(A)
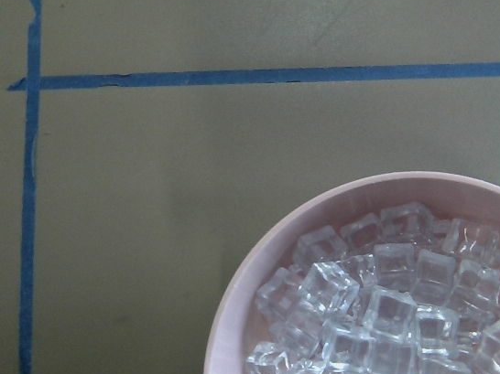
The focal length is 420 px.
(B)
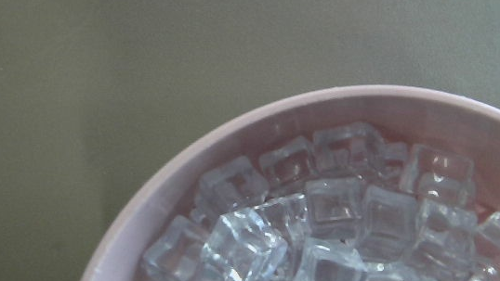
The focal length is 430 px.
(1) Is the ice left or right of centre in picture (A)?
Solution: right
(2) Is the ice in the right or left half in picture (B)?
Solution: right
